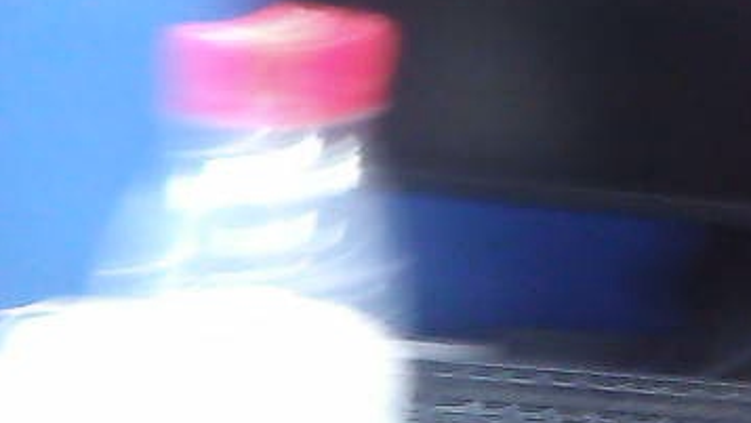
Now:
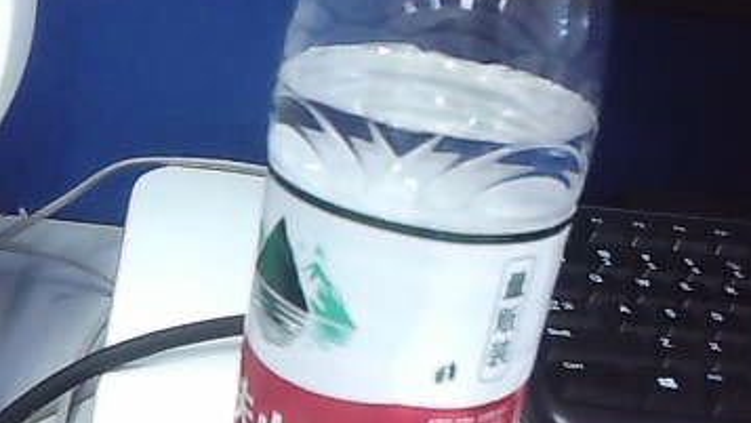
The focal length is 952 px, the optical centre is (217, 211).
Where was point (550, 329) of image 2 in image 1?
out of view
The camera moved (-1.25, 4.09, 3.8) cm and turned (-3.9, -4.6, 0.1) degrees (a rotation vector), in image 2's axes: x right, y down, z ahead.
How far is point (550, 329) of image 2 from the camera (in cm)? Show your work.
In image 1: out of view, so can't triangulate
Depth ≈ 35.1 cm
